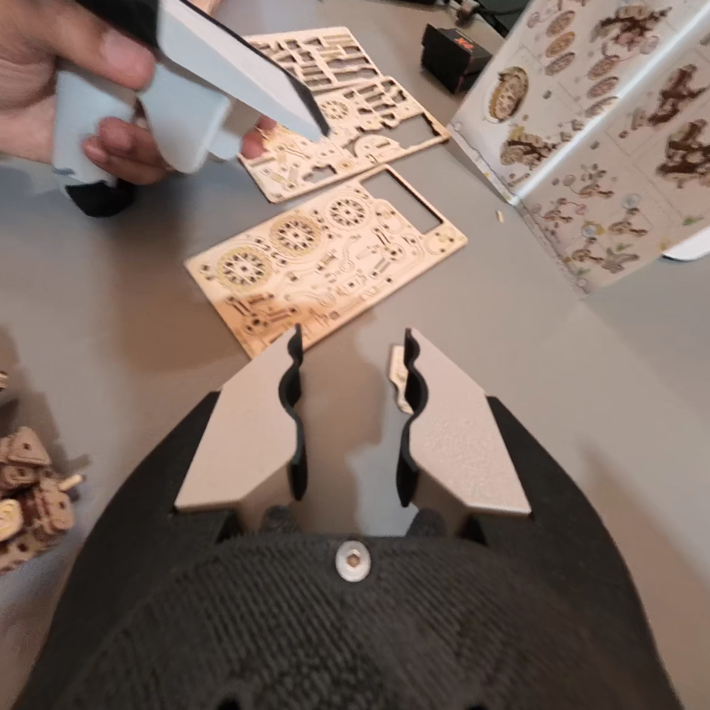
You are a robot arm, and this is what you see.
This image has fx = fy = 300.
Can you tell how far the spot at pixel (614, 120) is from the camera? ~17.4cm
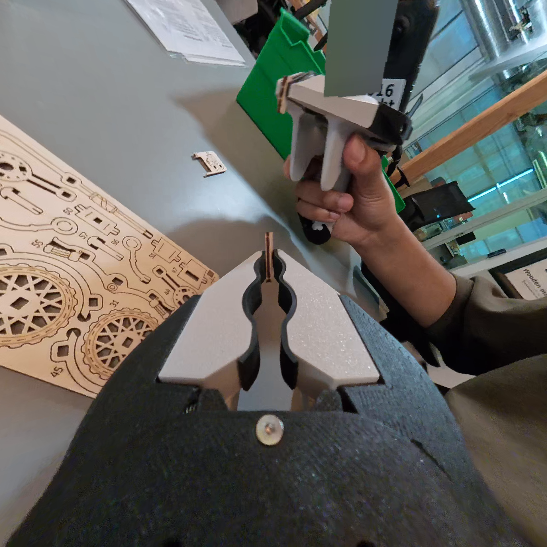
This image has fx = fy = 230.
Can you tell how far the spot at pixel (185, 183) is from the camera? ~18.4cm
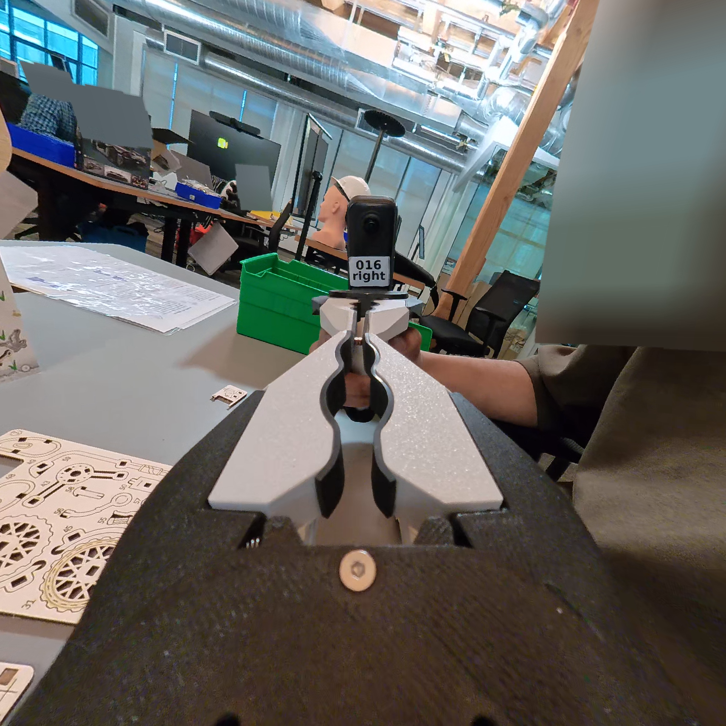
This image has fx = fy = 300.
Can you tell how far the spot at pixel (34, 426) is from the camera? ~20.2cm
